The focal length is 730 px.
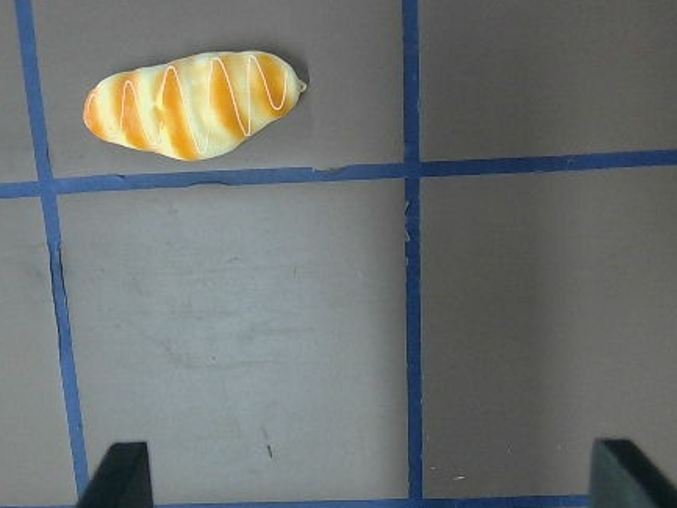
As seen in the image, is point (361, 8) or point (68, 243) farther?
point (68, 243)

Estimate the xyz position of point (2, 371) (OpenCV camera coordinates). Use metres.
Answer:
(-0.238, 0.083, 0.509)

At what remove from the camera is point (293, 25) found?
45.9 cm

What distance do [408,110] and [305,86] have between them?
0.220ft

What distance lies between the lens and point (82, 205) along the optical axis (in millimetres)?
484

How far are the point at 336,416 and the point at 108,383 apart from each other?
0.163 meters

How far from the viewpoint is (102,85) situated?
44.7 cm

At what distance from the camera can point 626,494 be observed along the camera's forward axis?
0.419ft

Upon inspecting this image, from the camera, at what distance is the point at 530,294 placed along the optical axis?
0.491 metres

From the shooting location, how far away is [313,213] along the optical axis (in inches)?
19.01

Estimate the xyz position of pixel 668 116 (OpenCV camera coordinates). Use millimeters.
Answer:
(206, -86, 466)

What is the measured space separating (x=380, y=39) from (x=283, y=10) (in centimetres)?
6.3

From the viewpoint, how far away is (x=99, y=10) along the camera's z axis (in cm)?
45.9

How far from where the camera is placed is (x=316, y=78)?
0.466 m

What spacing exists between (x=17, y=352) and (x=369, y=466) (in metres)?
0.262

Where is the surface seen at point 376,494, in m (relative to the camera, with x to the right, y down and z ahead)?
(0.027, 0.174, 0.524)

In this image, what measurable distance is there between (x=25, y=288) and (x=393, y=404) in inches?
10.48

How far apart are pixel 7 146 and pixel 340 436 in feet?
0.982

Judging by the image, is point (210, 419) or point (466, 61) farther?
point (210, 419)

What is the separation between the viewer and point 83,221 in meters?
0.486

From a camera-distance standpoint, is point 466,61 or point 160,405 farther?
point 160,405
